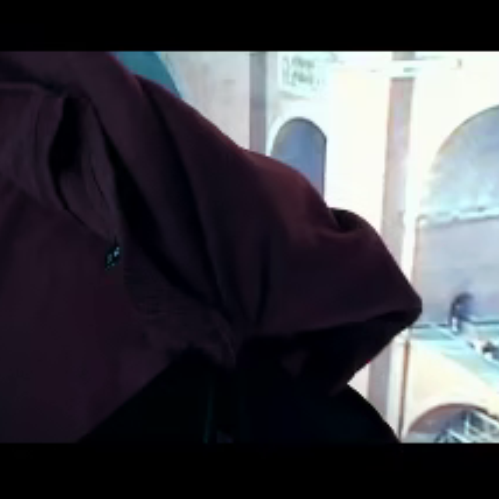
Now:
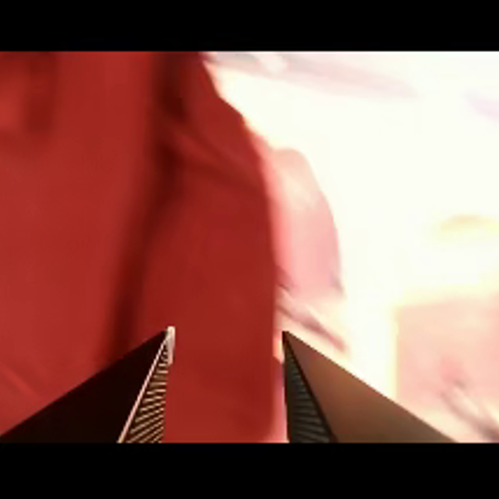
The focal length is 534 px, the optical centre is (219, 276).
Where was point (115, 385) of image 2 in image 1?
on the gripper
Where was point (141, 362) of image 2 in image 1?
on the gripper
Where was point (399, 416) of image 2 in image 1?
on the gripper
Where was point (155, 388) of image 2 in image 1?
on the gripper
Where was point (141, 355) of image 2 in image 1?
on the gripper
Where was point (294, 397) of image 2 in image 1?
on the gripper
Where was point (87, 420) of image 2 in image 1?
on the gripper
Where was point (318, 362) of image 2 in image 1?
on the gripper
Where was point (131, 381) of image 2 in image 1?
on the gripper
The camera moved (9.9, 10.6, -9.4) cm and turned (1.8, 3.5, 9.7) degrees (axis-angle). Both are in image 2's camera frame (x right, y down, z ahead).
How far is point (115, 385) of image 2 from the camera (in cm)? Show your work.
In image 1: it moves with the camera, so can't triangulate
Estimated depth ≈ 15.1 cm
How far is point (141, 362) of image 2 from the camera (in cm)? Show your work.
In image 1: it moves with the camera, so can't triangulate
Estimated depth ≈ 16.9 cm
